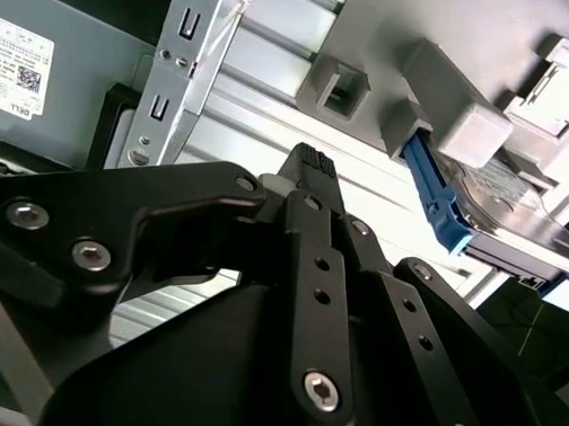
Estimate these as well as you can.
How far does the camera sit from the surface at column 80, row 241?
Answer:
7 centimetres.
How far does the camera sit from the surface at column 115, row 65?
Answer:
19 centimetres.
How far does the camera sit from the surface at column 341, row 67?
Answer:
33 centimetres.
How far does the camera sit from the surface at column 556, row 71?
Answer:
32 centimetres.
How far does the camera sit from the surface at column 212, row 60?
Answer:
33 centimetres.
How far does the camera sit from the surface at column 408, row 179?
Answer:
40 centimetres.
